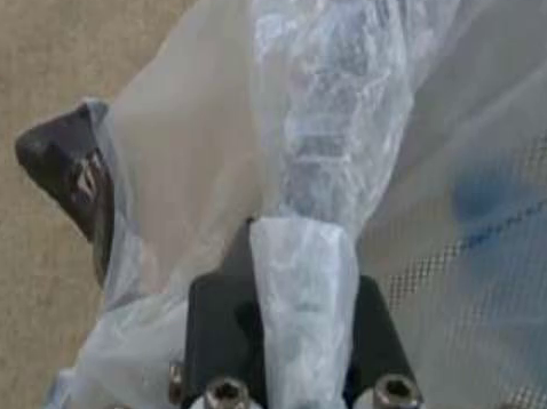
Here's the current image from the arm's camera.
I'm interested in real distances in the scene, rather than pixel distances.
From pixel (500,381) to pixel (339,301) it is 18.0 centimetres.
Of pixel (500,381) and pixel (339,301), the camera is farther from pixel (500,381).
The 3D distance between pixel (277,54) and pixel (227,293) comes to 4.0 centimetres.
The Euclidean distance from pixel (315,275) to pixel (278,199) measures 1.5 centimetres.
In this image, the depth of pixel (200,401) is roughly 9.8 centimetres.
The photo places pixel (227,293) at a depth of 12.1 centimetres.
From the viewpoint of this photo, pixel (278,199) is 11.4 centimetres away.
The camera sees pixel (277,54) at a depth of 12.2 centimetres.
